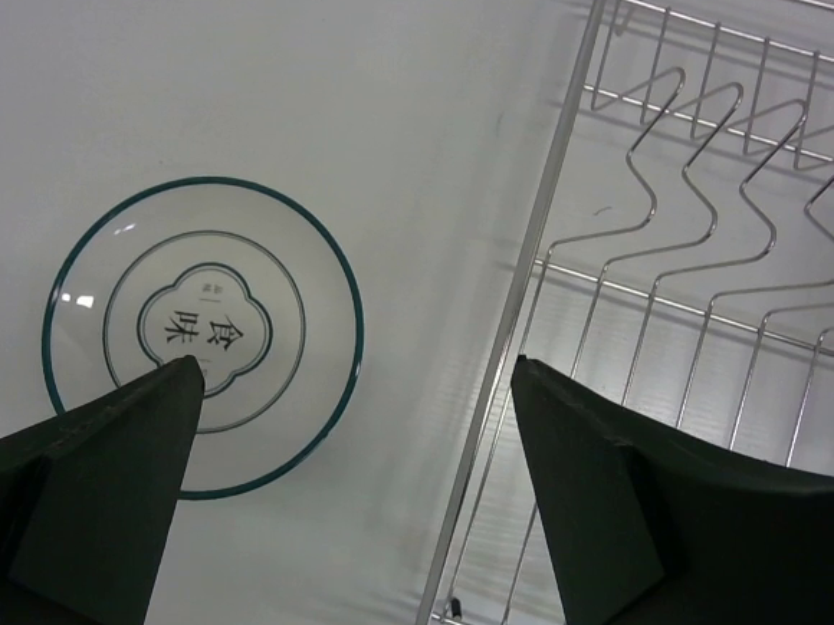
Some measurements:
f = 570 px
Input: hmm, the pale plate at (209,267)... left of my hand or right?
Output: Should be left.
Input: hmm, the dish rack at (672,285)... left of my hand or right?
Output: Should be right.
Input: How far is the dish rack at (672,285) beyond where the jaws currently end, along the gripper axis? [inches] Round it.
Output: 5 in or so.
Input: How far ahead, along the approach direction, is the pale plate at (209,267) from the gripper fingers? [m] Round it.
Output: Something like 0.15 m.
